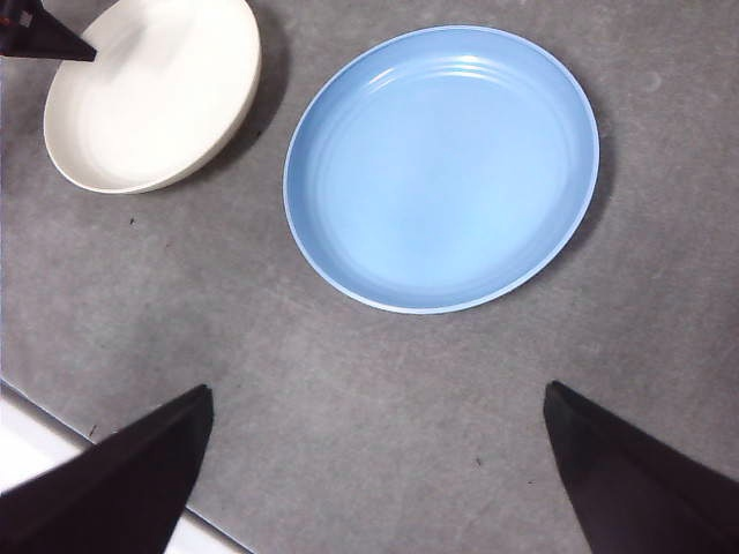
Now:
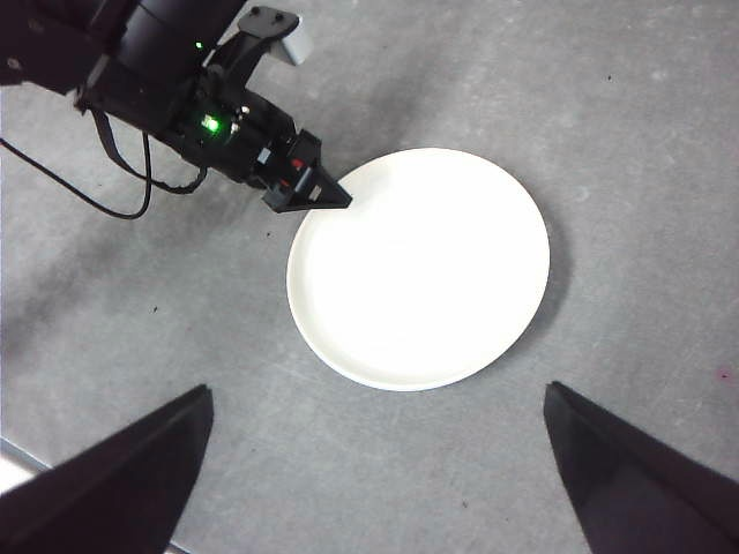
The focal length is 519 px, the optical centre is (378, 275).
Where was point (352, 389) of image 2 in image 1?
[352, 321]
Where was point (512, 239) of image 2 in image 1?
[557, 140]
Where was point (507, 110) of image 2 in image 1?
out of view
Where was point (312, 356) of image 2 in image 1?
[306, 280]
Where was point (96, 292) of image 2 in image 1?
[68, 200]
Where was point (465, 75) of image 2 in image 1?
out of view
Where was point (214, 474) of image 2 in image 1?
hidden
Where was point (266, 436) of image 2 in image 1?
[252, 371]
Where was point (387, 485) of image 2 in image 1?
[388, 433]
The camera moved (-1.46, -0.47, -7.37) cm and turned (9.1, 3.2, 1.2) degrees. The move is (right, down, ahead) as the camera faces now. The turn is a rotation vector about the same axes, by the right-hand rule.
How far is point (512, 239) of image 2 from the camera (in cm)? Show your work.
Same point in image 1: (557, 140)
Lens distortion: small
Without the rotation = (557, 140) rotated by (-9.1, -3.2, -1.2) degrees = (519, 224)
Shift in y = 224 - 239 = -15 px
Pixels from centre = 224 - 275 = -51 px
Depth = (focal length * move down - pixels from centre * move ahead) / shift = (519 * (-0.47) - (-51) * (-7.37)) / (-15) = (-243.93 - 375.87) / (-15) = -619.8 / (-15) = 41.3 cm
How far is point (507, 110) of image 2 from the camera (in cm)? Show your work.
Same point in image 1: out of view, so can't triangulate
Depth by eye: about 48.5 cm
